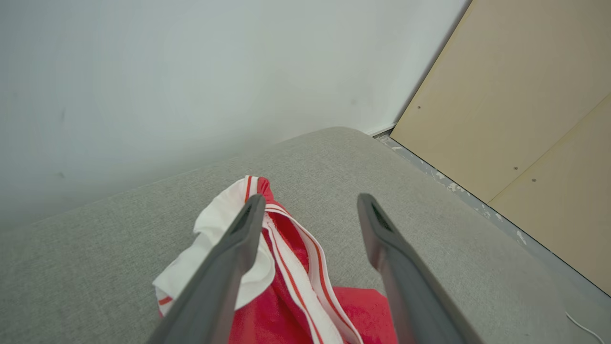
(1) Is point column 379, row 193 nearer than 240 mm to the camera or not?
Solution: Nope.
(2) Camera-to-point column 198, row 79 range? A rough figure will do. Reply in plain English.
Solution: It's 359 mm away.
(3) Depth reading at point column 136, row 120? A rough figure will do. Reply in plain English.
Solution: 332 mm from the camera.
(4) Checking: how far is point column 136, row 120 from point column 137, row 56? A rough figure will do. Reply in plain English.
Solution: My estimate is 92 mm.
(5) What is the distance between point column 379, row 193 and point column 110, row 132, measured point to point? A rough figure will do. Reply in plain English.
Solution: The distance is about 400 mm.
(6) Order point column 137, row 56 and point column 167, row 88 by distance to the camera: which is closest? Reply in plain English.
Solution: It looks like point column 137, row 56 is nearer.
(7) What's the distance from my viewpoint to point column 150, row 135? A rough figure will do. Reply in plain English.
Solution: Close to 361 mm.
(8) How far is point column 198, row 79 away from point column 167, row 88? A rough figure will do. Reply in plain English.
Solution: They're about 47 mm apart.
